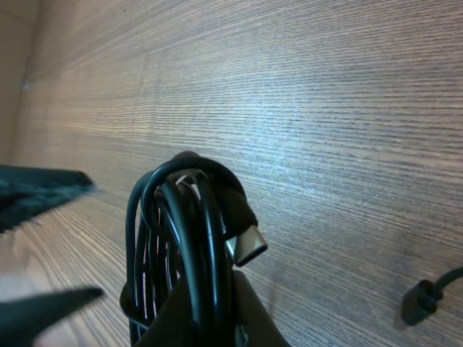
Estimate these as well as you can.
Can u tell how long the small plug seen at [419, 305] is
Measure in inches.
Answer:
0.8 inches.
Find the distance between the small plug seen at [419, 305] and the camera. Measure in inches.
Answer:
6.0 inches.
